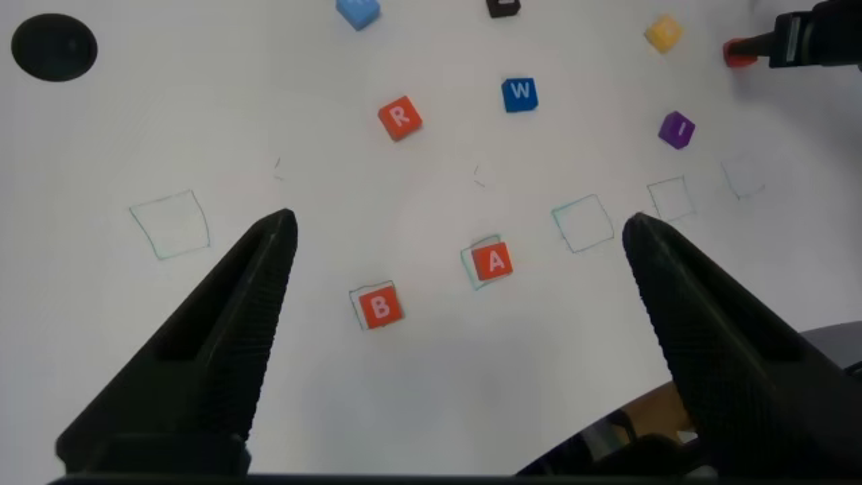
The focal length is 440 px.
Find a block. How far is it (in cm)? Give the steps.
Location: (399, 115)
Opposite edges: (391, 102), (409, 132)
Span in the image = √((409 − 391)² + (132 − 102)²) = 35 px
True span ≈ 3.2 cm
Depth = focal length × true span ÷ span in the image = 440 × 3.2 ÷ 35 = 40.2 cm
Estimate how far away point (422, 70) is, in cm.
42.7
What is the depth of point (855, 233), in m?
0.542
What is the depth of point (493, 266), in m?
0.403
